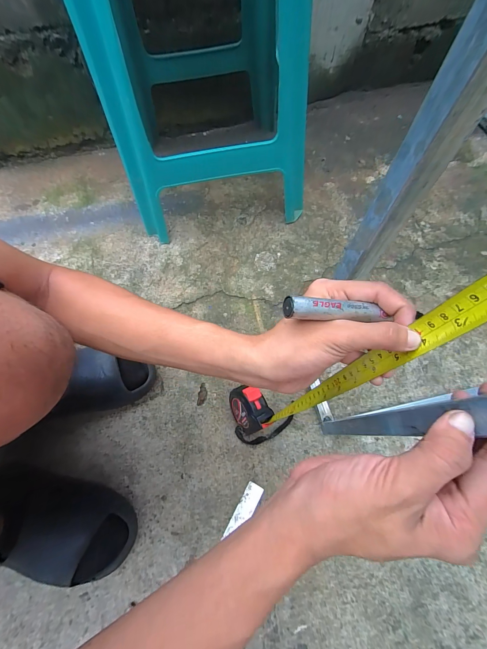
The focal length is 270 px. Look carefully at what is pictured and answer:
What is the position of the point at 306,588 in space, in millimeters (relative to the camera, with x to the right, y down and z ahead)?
(92, 385, 397)

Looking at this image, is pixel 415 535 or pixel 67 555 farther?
pixel 67 555

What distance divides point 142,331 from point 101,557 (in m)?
0.38

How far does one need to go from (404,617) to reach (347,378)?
0.40 meters

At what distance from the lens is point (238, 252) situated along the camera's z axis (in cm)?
62.2

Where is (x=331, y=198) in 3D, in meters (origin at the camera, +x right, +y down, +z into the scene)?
(0.217, -0.310, 0.668)

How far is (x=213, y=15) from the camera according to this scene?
1.893 feet

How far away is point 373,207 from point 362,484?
0.560 ft

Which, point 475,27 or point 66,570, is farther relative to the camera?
point 66,570

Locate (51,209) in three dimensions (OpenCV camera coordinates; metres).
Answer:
(-0.483, -0.290, 0.682)

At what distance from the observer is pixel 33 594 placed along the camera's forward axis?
1.328ft

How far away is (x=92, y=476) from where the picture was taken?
18.33 inches

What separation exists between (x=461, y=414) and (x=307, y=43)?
491 mm

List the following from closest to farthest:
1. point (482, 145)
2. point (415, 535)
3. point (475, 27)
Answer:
point (475, 27) → point (415, 535) → point (482, 145)

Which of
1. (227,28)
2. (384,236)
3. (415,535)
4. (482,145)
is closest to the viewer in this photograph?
(415,535)

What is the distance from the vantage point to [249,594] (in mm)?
149

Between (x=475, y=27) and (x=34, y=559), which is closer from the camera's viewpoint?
(x=475, y=27)

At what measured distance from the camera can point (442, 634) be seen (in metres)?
0.37

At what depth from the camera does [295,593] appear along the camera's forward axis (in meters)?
0.40

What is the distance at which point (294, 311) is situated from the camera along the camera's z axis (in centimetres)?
18.7

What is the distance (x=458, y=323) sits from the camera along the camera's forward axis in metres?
0.17

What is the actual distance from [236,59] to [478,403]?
2.682 ft

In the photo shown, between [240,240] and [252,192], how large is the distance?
0.15m
